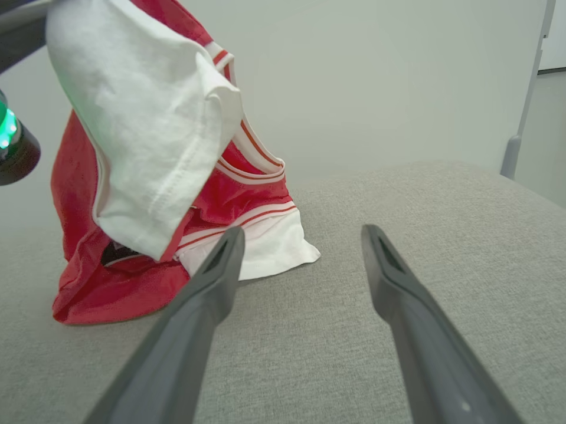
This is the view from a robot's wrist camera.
Input: What depth would a depth sensor at the camera report for the spot at (268, 54)? Measure in m.
Output: About 0.65 meters from the camera.
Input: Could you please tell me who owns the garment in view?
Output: Sorry, the photo can't tell me that.
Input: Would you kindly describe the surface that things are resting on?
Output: A plain, grey, fabric-like surface.
Input: What's the depth to the jersey seen at (150, 148)? Measure in m.
Output: The depth is 0.15 meters.
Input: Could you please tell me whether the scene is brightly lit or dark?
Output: It is brightly lit.
